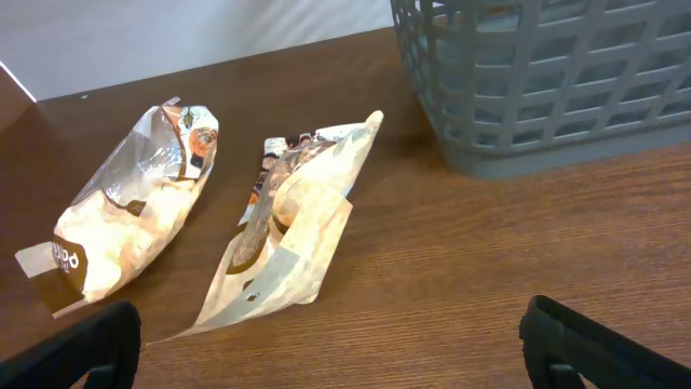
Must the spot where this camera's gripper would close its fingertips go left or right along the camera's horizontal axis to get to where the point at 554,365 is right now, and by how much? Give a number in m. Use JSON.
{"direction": "right", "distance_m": 0.053}

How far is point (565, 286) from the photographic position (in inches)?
8.78

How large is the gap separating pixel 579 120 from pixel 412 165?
135 mm

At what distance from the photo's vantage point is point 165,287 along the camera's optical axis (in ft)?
0.923

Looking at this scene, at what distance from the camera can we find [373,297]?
0.243 meters

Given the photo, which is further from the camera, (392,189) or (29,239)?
(29,239)

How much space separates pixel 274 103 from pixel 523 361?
0.388m

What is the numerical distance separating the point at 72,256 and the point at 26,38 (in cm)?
49.8

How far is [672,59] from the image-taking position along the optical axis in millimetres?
204

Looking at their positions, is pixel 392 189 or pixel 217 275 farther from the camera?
pixel 392 189

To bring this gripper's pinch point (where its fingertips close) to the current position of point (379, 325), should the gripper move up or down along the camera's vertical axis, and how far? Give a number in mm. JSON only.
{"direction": "down", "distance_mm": 51}

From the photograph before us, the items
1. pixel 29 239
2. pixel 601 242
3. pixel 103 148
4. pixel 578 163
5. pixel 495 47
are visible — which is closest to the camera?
pixel 495 47

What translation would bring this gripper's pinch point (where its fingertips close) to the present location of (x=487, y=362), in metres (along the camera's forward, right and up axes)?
(0.106, 0.083, -0.063)

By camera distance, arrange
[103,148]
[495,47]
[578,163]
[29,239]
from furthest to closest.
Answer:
[103,148], [29,239], [578,163], [495,47]

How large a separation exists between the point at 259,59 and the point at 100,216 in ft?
1.227

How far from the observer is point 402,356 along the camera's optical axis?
0.699ft

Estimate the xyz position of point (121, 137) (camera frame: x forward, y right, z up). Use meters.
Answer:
(0.472, -0.305, 0.078)

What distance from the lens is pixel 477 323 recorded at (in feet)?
0.715

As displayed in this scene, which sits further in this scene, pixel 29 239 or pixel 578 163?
pixel 29 239

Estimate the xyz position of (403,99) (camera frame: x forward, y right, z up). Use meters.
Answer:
(0.407, 0.066, 0.111)

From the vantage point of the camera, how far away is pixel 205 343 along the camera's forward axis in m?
0.243

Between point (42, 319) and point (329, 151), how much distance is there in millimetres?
272

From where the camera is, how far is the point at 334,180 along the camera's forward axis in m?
0.270

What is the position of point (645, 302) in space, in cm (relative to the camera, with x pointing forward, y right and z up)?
(20.8, 17.9, -6.4)

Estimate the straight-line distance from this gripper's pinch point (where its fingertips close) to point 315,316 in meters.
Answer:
0.156

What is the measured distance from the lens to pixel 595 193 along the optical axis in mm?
267

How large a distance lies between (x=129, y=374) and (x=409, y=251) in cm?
20.8
